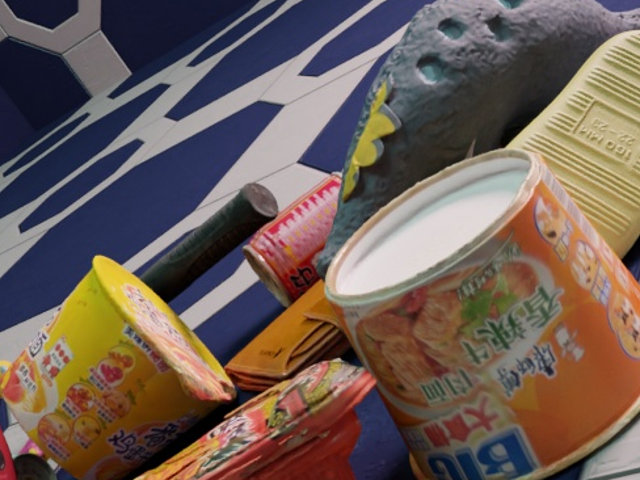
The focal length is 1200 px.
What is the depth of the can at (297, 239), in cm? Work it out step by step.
Opposite edges: (247, 261), (341, 176)
Physical size ≈ 9.7 cm
Size in pixels = √((341 − 247)² + (261 − 176)²) = 127 px
Depth = focal length × physical size ÷ size in pixels = 1200 × 9.7 ÷ 127 = 91.7 cm
